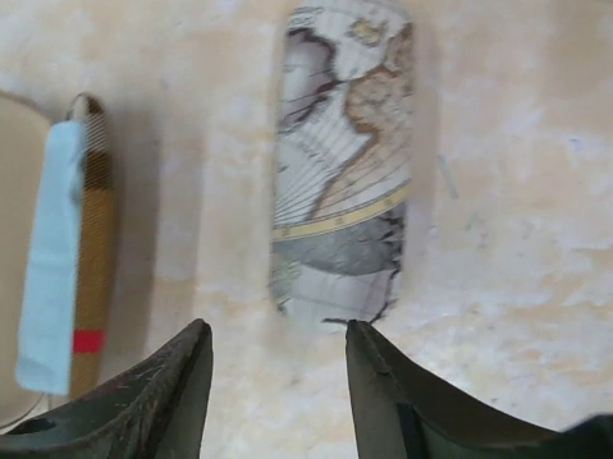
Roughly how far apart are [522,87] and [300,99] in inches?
4.63

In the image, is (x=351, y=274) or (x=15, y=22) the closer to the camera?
(x=351, y=274)

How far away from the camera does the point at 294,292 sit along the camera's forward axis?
0.720ft

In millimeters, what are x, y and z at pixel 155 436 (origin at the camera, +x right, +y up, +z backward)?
(-25, -34, -80)

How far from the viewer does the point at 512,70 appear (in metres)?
0.258

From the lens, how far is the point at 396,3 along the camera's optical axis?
233mm

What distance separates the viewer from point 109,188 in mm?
212

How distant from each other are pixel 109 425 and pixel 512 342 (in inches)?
8.82

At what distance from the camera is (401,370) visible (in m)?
0.101

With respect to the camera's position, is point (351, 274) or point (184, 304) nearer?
point (351, 274)

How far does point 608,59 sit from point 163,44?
0.225 m

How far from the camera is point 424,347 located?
0.822 feet

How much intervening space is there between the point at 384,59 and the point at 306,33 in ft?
0.118

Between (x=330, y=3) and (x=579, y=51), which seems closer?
(x=330, y=3)

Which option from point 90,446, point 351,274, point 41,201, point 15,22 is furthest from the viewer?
point 15,22

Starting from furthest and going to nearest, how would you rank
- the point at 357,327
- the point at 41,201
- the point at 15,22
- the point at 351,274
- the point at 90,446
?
the point at 15,22 > the point at 41,201 > the point at 351,274 > the point at 357,327 > the point at 90,446

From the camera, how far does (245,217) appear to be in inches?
10.10

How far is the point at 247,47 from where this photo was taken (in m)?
0.262

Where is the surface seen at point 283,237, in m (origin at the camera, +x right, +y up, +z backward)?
(-0.010, -0.004, -0.220)

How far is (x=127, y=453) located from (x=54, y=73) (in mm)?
252

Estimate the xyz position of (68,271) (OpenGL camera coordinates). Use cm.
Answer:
(-11.3, -2.0, -23.5)

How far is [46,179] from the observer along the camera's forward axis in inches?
9.66
